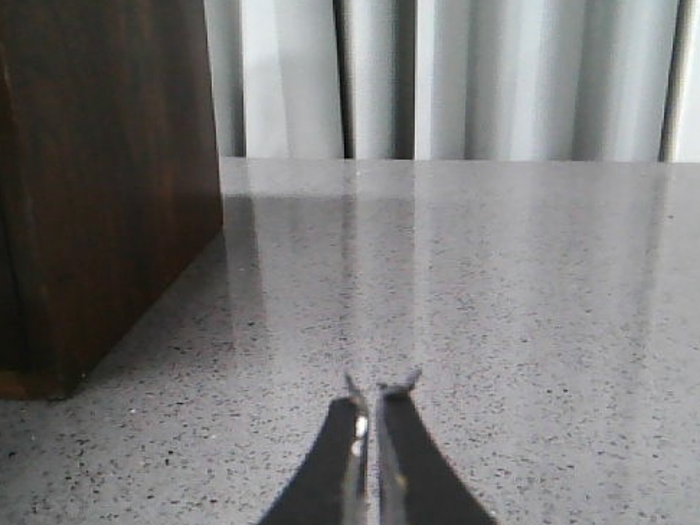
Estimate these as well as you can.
Operator: Tell me the distance from the viewpoint to pixel [304, 332].
[1] 690mm
[2] 379mm
Robot: 2
Operator: Need depth of pixel [591, 409] from the camera.
[1] 304mm
[2] 98mm
[3] 172mm
Robot: 1
Operator: Is pixel [120, 295] less than 600mm away from where the picture was taken?
[1] Yes
[2] No
Robot: 1
Operator: Find the depth of pixel [346, 7].
[1] 479mm
[2] 712mm
Robot: 2
Operator: What's the range from the camera to pixel [173, 322]?
[1] 231mm
[2] 664mm
[3] 392mm
Robot: 3
Operator: Figure out whether pixel [297, 512] or pixel [418, 17] is nearer the camera.
[1] pixel [418, 17]
[2] pixel [297, 512]
Robot: 2
Operator: Estimate the distance that separates pixel [173, 322] and pixel [120, 295].
[1] 115mm
[2] 51mm
[3] 77mm
[4] 34mm
Robot: 4
